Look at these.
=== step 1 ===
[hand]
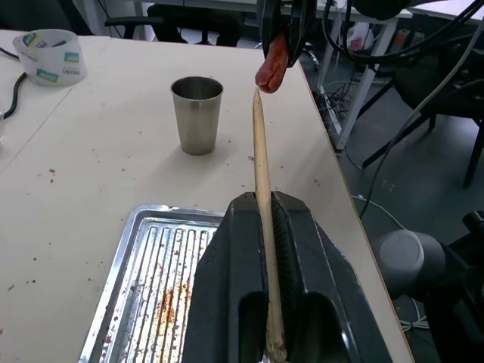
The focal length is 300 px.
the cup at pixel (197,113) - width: 5 centimeters
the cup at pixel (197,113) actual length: 10 centimeters
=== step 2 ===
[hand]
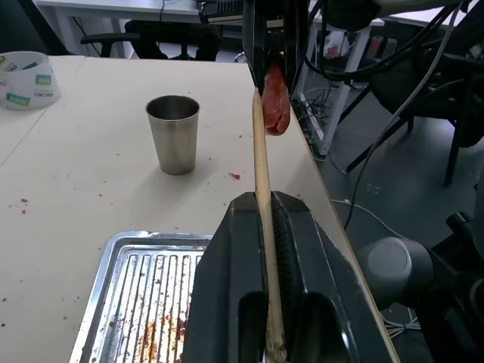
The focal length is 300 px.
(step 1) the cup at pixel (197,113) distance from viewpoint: 34 centimeters
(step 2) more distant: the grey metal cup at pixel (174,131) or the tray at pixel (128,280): the grey metal cup
